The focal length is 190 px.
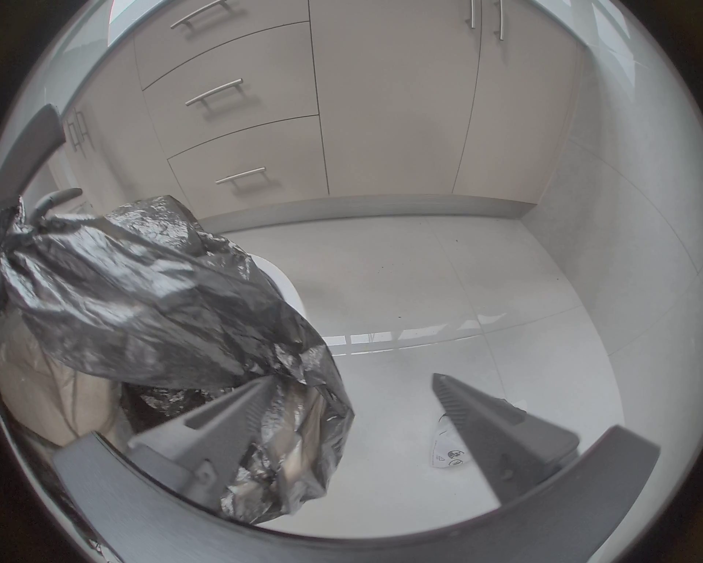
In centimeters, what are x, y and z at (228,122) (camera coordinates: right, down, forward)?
(-29.0, -37.3, 31.5)

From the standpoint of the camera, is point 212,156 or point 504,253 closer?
point 212,156

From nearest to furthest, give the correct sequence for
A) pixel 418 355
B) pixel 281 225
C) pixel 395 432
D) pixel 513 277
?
pixel 395 432
pixel 418 355
pixel 513 277
pixel 281 225

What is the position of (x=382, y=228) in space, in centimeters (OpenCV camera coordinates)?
(10.3, -16.8, 58.8)

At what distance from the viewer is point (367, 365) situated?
342 mm

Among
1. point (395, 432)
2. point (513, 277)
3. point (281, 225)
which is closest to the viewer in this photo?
point (395, 432)

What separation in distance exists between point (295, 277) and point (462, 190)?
1.828 ft

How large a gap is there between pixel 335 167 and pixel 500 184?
517mm

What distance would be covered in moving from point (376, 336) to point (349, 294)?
4.59 inches

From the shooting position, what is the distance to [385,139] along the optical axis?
38.8 centimetres

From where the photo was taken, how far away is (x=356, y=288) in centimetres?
45.1

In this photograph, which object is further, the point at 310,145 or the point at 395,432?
the point at 310,145

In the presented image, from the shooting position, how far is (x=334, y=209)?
586 millimetres

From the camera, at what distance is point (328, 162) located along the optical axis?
43.1 centimetres

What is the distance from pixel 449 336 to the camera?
36.4 cm

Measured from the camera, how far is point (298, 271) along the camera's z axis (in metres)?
0.489

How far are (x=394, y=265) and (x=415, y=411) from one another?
0.337m

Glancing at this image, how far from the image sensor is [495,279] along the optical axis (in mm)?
446

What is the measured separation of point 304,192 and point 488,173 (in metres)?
0.549

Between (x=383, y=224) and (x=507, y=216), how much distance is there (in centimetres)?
56.3

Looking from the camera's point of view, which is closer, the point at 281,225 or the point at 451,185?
the point at 451,185

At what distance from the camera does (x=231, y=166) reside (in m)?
0.406

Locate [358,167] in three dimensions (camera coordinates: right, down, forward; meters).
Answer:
(0.021, -0.294, 0.446)
